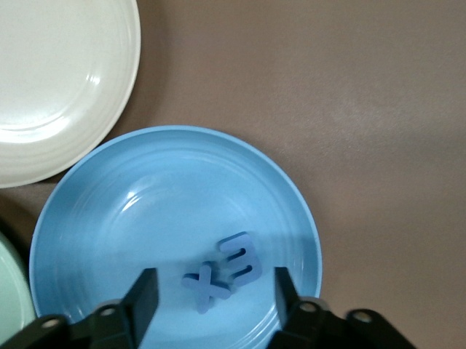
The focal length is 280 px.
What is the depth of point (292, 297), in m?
0.122
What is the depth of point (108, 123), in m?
0.189
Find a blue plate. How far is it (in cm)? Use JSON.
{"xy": [154, 198], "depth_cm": 21.1}
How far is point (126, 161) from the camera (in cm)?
20.0
